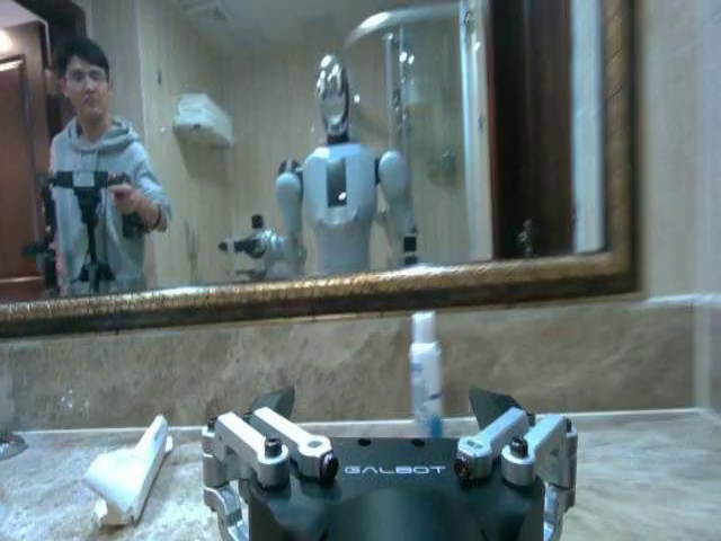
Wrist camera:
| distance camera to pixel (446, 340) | 55 centimeters |
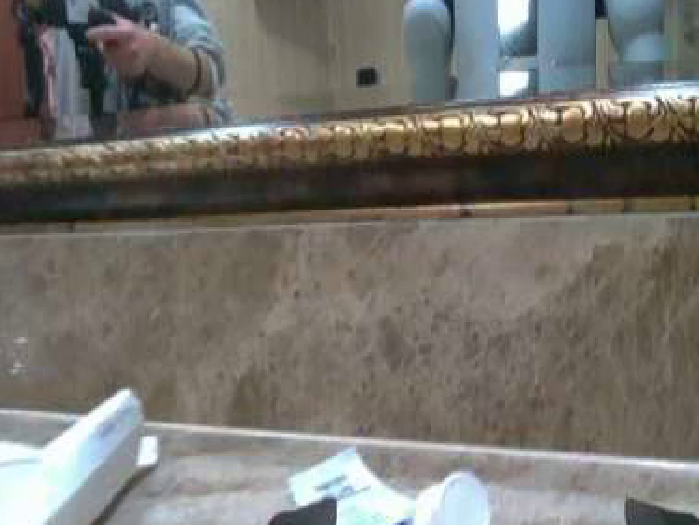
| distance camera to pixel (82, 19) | 153 centimeters |
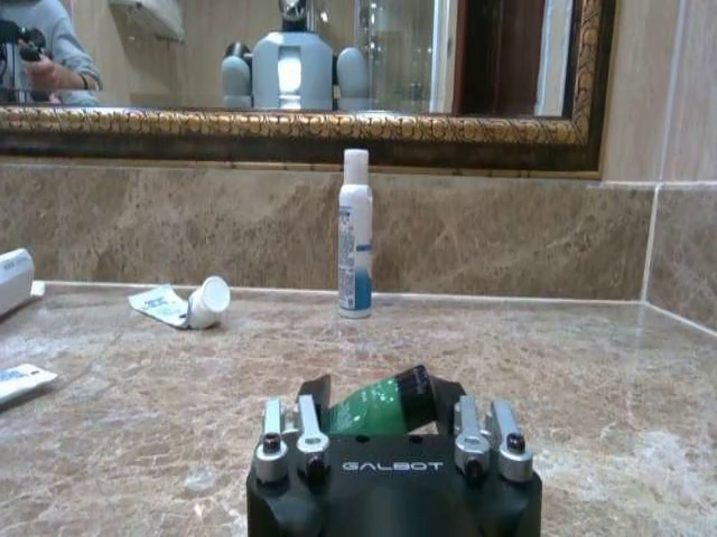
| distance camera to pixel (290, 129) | 46 centimeters |
